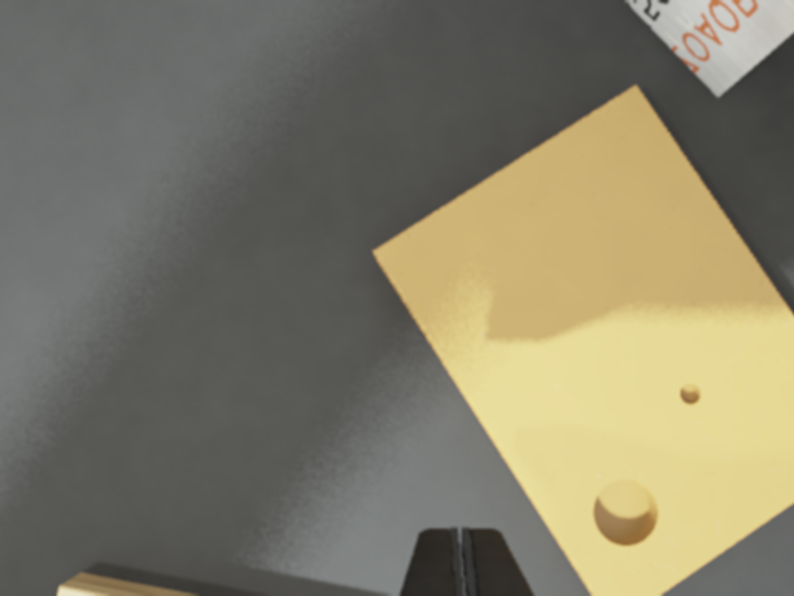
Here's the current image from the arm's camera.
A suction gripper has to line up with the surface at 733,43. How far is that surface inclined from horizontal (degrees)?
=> 90
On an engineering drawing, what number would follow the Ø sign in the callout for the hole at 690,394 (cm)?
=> 0.6
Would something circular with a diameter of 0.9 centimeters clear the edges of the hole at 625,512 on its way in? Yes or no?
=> Yes
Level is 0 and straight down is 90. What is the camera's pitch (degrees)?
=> 85
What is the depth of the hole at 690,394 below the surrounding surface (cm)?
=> 0.4
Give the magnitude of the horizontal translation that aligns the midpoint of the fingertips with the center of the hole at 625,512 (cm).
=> 4.9
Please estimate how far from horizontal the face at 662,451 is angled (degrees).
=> 0
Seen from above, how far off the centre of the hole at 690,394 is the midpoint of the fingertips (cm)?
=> 7.3
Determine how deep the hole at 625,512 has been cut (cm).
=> 0.8
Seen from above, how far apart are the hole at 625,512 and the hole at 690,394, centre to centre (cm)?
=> 3.7
